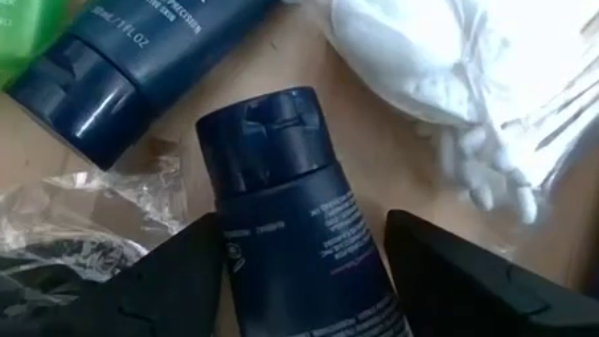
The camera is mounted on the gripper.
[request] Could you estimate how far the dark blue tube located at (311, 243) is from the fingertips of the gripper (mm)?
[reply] 27 millimeters from the fingertips.
